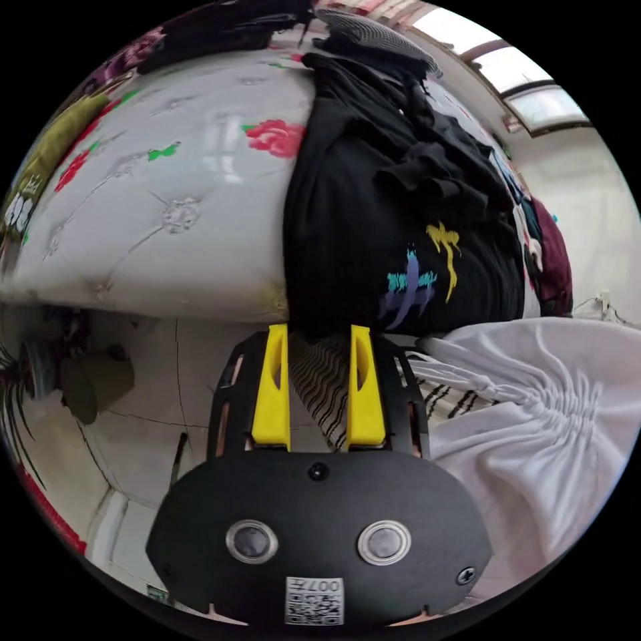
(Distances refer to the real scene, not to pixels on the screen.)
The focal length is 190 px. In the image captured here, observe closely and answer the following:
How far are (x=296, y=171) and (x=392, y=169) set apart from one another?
96 mm

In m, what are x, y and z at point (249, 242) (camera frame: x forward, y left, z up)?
(0.126, 0.055, 0.062)

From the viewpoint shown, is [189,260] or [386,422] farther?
[189,260]

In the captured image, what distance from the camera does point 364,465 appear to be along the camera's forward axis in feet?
0.154

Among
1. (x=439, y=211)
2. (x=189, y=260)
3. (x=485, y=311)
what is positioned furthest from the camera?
(x=485, y=311)

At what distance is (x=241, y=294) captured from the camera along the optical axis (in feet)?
0.454

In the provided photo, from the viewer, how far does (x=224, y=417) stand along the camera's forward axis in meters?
0.065

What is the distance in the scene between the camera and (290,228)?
5.16 inches

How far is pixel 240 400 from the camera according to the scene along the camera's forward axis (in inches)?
2.81

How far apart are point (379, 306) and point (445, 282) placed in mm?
95

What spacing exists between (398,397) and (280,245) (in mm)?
128

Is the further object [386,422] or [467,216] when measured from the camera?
[467,216]

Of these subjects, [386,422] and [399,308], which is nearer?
[386,422]

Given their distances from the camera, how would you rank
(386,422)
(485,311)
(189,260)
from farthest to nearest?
(485,311) > (189,260) > (386,422)

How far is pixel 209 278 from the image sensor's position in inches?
4.80

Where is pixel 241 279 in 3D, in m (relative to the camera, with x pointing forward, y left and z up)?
(0.132, 0.061, 0.035)

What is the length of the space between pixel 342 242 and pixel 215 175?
0.125 m

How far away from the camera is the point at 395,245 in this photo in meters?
0.154

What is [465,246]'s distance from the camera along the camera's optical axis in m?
0.200

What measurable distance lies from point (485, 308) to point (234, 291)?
0.344 m

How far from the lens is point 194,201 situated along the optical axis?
4.24 inches

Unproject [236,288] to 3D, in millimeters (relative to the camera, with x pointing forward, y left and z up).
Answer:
(134, 67, 29)

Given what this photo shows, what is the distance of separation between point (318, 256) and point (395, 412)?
117 mm
